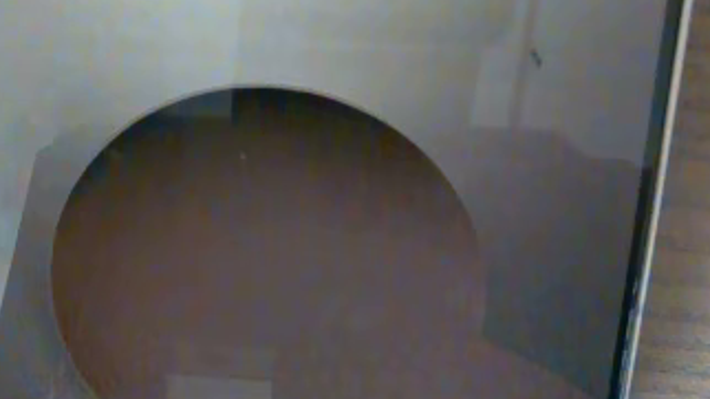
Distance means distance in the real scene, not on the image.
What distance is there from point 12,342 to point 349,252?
0.127 feet

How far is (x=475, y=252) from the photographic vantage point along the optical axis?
0.075 meters

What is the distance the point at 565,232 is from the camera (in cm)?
7.5

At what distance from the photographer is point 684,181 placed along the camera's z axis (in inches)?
3.26

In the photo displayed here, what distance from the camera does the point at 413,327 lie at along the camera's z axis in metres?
0.078

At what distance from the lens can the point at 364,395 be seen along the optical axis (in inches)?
3.15

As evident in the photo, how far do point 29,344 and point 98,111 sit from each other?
0.092 feet

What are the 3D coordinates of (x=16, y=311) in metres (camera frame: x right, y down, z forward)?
(-0.037, 0.012, 0.075)

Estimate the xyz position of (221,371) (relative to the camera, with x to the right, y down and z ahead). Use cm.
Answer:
(-1.5, 1.9, 7.8)

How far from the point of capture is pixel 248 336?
0.252ft

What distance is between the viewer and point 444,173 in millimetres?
72

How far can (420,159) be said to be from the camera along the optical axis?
0.235ft

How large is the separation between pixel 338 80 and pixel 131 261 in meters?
0.029

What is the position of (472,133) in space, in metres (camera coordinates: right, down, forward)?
(0.011, -0.006, 0.071)

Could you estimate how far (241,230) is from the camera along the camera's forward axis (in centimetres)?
7.3
